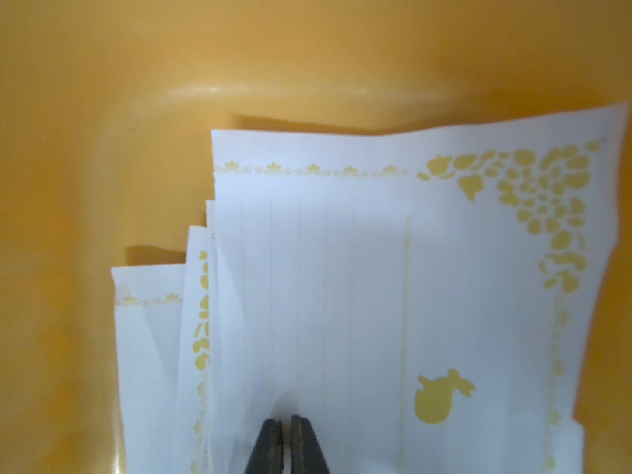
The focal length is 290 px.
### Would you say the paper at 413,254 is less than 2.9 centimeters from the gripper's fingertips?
no

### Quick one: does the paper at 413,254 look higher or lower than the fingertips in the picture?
higher

